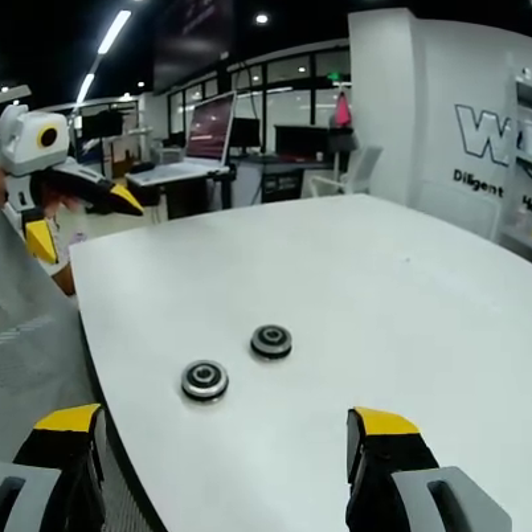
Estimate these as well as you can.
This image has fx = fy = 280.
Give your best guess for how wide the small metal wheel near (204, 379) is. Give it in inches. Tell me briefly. Best guess: 1.6 inches.
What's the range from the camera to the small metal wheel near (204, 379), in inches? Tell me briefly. 9.2 inches from the camera.
